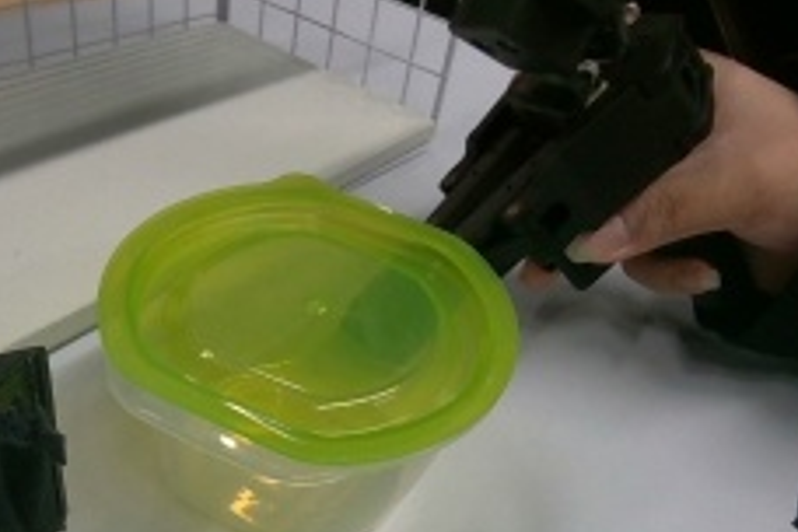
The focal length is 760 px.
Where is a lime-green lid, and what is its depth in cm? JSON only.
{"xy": [309, 344], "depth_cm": 21.0}
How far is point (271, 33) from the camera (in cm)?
46.7
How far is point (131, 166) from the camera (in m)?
0.314
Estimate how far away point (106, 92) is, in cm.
35.6
